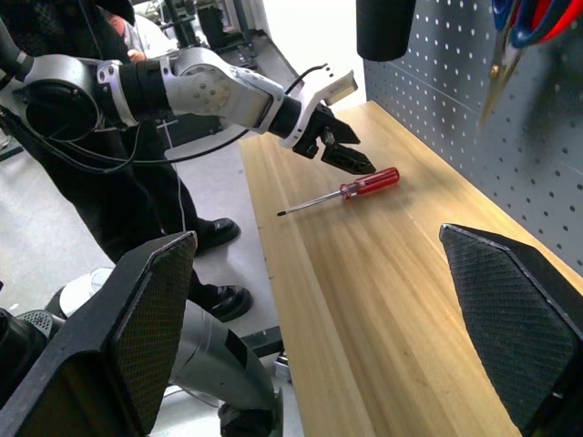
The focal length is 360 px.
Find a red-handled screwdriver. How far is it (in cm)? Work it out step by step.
Pixel: (385, 177)
Edges: (277, 215), (398, 173)
Span in the image = √((398 - 277)² + (215 - 173)²) = 128 px
Actual span ≈ 17.6 cm
Depth = focal length × actual span / span in the image = 360 × 17.6 / 128 = 49.5 cm
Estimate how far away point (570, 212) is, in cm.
32.7
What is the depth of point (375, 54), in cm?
42.4
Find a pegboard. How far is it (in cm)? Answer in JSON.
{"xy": [523, 159], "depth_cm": 36.5}
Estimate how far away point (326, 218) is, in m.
0.472
